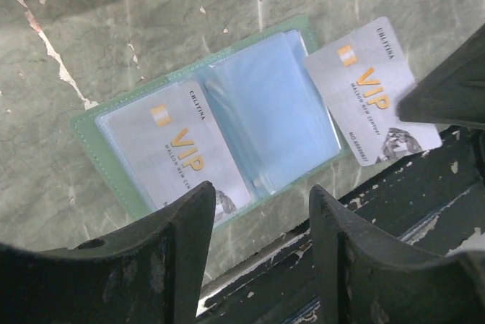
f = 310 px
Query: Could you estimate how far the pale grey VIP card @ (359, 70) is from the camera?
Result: Close to 0.181 m.
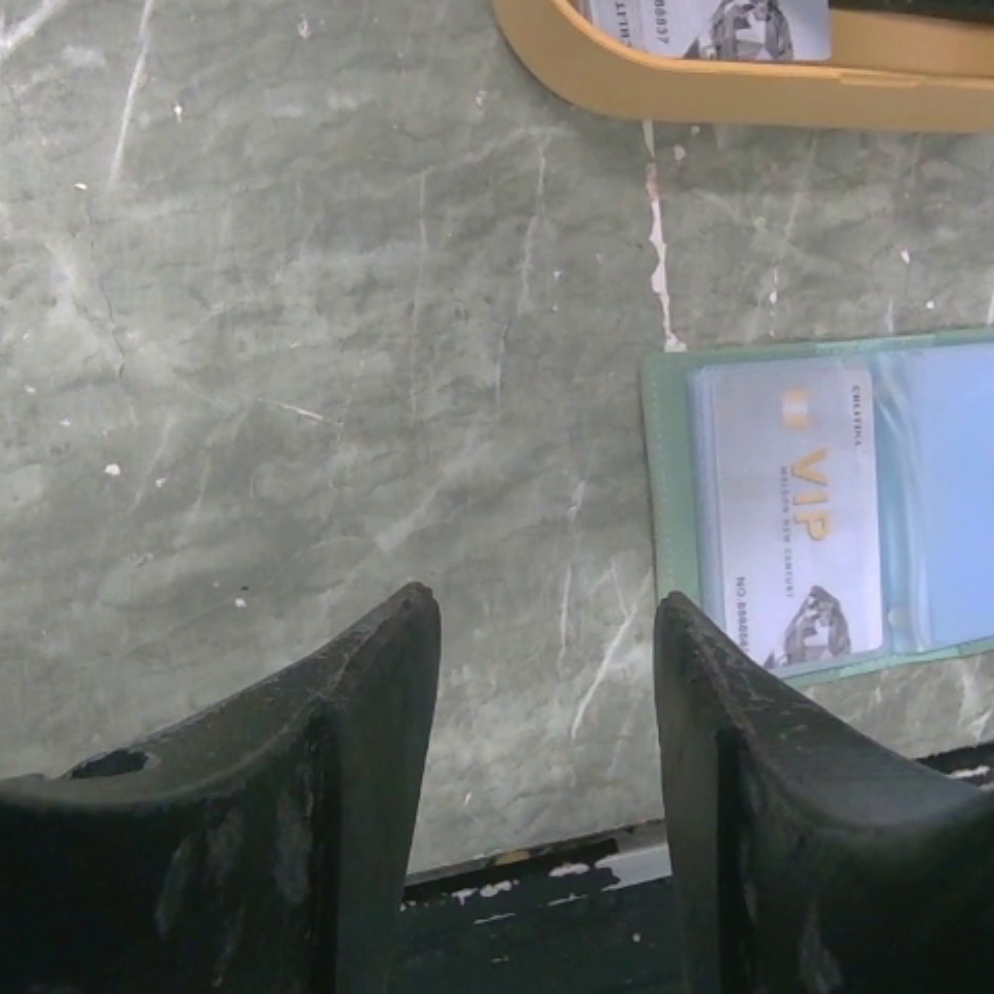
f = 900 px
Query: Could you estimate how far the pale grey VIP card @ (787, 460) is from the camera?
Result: Close to 0.259 m.
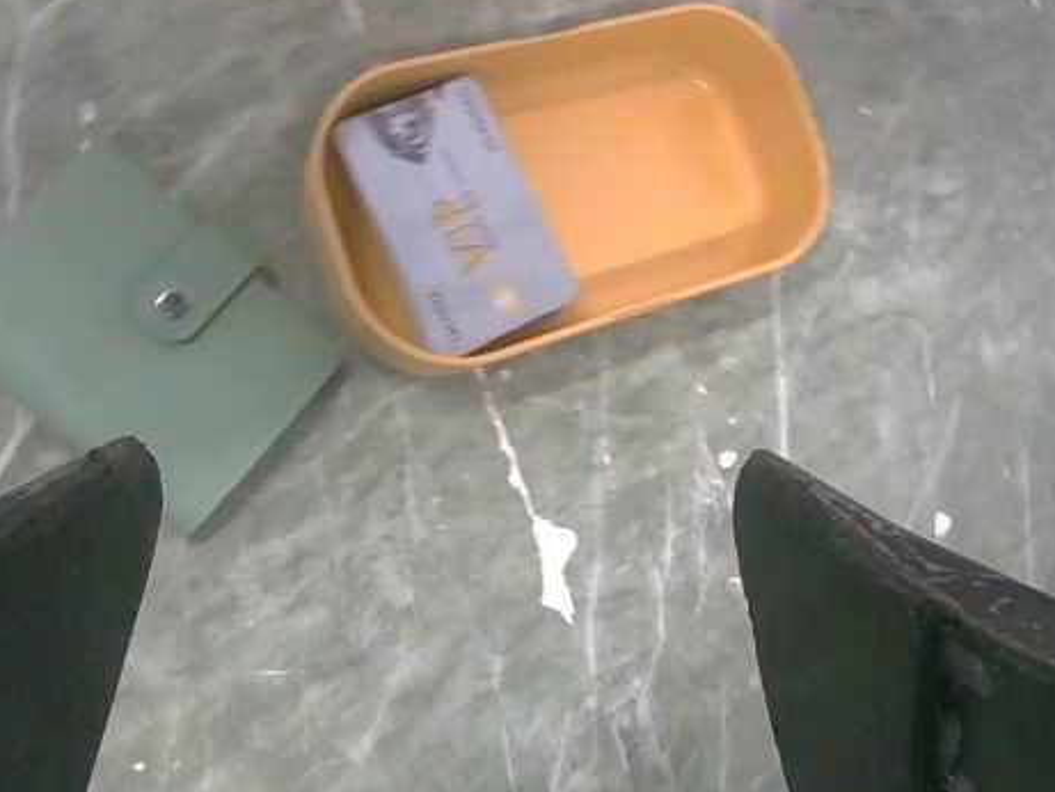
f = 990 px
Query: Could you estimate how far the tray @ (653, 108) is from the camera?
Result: Close to 0.393 m.
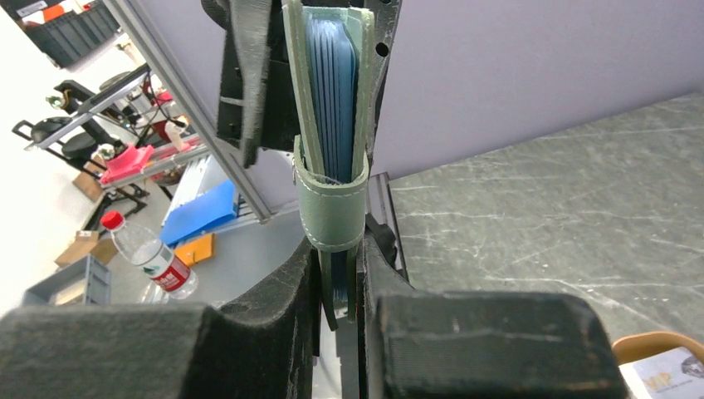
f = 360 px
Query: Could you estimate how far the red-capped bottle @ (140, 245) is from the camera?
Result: Close to 0.672 m.
